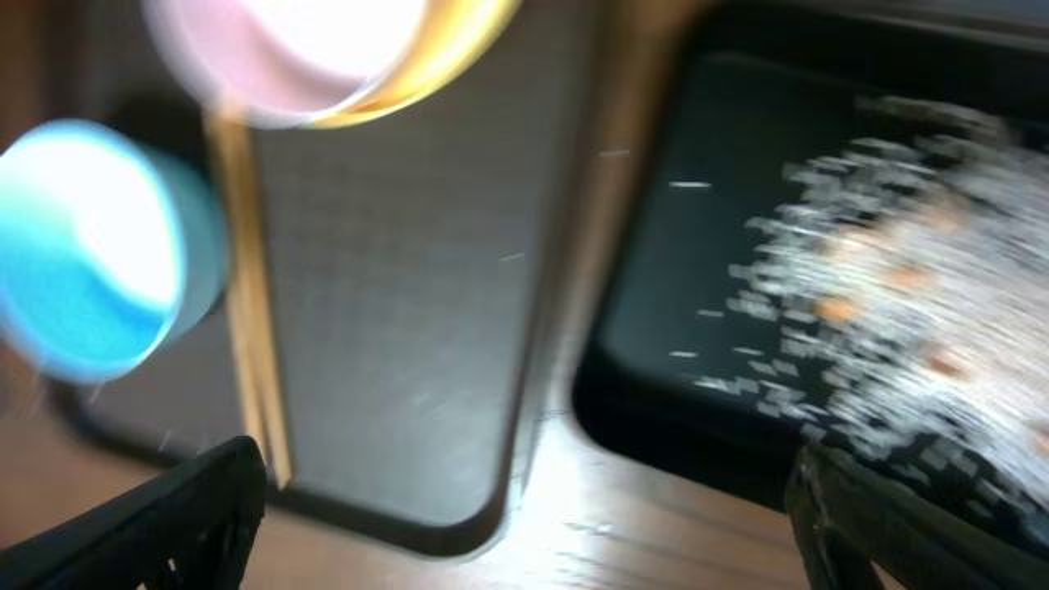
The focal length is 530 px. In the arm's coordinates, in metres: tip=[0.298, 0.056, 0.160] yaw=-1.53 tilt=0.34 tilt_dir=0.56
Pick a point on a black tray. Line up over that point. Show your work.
Black tray: at (781, 63)
Going straight down, the gripper lands at: (581, 319)
Offset right in the picture ≈ 0.083 m
Offset up in the picture ≈ 0.115 m
Picture right, in the arm's axes = (cos(yaw), sin(yaw)) = (cos(-1.53), sin(-1.53)) = (0.041, -0.999)
Picture up, in the arm's axes = (-sin(yaw), cos(yaw)) = (0.999, 0.041)
Move = offset right * picture right + offset up * picture up = 0.083 * (0.041, -0.999) + 0.115 * (0.999, 0.041) = (0.118, -0.078) m
Target = tip + move = (0.298, 0.056) + (0.118, -0.078) = (0.416, -0.022) m
Distance to move = sqrt(0.118^2 + (-0.078)^2) = 0.141 m
Lined up before the move (within 0.02 m)? 0.141 >= 0.02, so no
